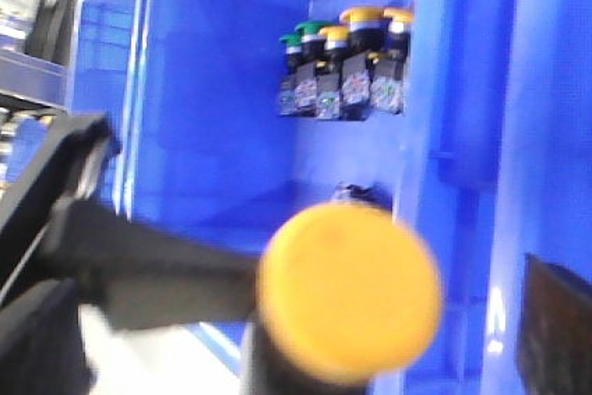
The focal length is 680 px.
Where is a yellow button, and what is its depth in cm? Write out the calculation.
Pixel: (351, 286)
Endpoints: (315, 207), (380, 372)
Size in the image = √((380 - 315)² + (372 - 207)²) = 177 px
Actual size ≈ 3.5 cm
Depth = focal length × actual size / size in the image = 680 × 3.5 / 177 = 13.4 cm
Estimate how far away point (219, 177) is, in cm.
63.8
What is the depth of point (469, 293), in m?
0.245
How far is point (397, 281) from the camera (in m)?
0.140
